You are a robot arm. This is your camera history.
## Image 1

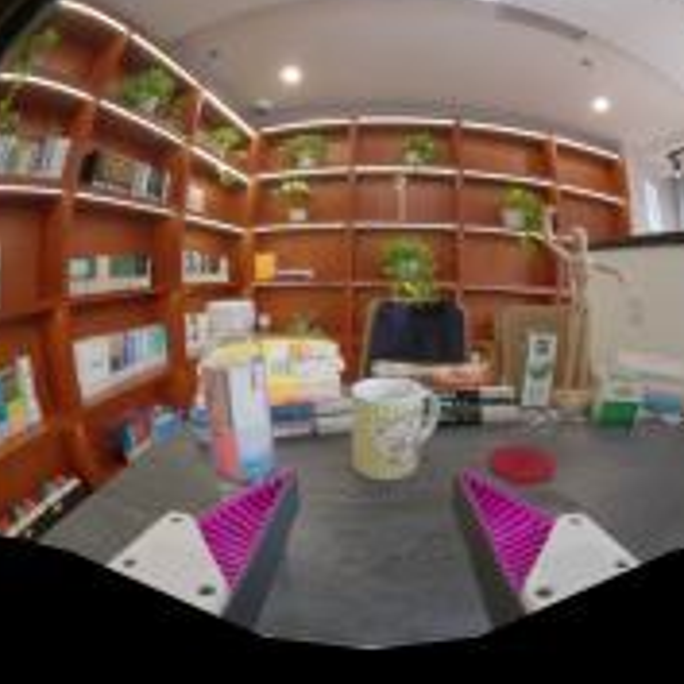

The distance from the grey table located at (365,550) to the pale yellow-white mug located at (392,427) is 13 centimetres.
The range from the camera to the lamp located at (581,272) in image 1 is 46 centimetres.
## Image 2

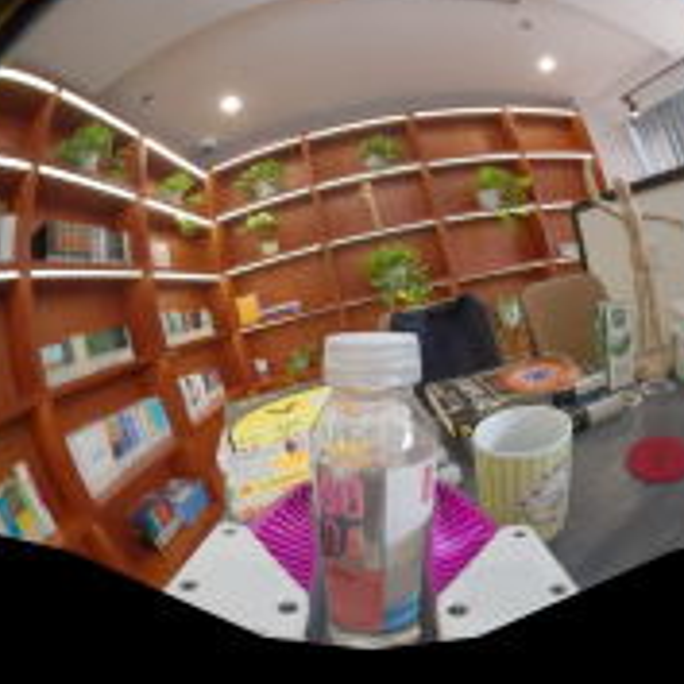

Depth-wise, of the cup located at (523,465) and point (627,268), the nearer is the cup located at (523,465).
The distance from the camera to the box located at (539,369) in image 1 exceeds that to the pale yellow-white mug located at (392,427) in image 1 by 18 centimetres.
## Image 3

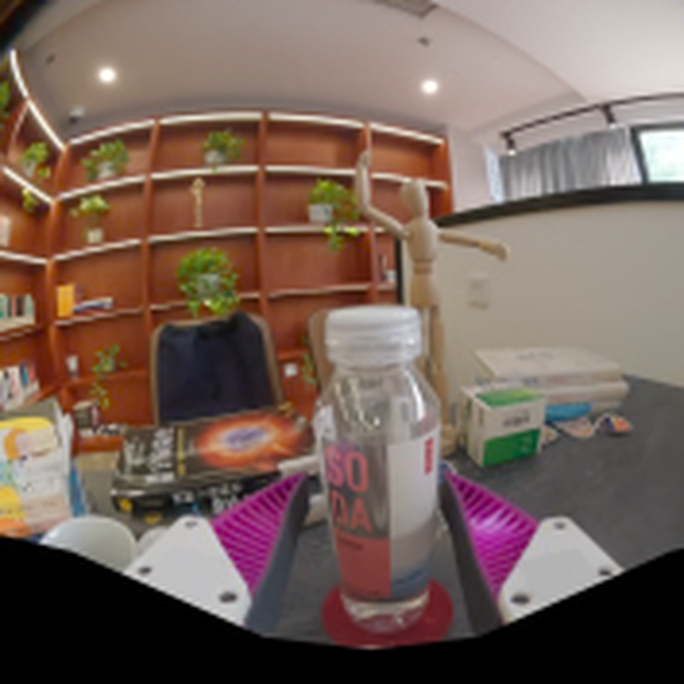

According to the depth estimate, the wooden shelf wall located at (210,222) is 214 centimetres from the camera.
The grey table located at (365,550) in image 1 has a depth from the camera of 24 centimetres.
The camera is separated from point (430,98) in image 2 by 205 centimetres.
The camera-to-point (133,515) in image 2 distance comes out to 123 centimetres.
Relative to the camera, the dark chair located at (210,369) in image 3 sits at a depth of 88 centimetres.
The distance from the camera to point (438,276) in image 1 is 251 centimetres.
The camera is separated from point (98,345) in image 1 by 128 centimetres.
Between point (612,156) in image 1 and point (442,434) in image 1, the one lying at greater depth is point (612,156) in image 1.
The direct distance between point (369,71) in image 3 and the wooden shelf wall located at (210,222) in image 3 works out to 151 centimetres.
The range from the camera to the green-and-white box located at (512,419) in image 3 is 33 centimetres.
